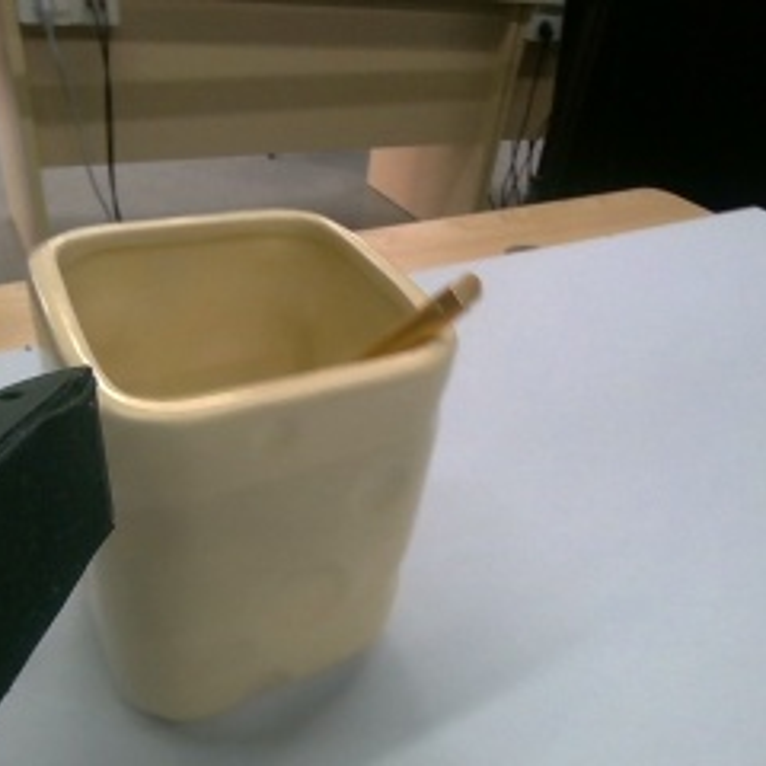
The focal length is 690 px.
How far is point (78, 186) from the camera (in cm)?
209.5
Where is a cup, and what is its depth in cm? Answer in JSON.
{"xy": [218, 311], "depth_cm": 20.5}
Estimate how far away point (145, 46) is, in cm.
134.5
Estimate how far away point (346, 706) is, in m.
0.197
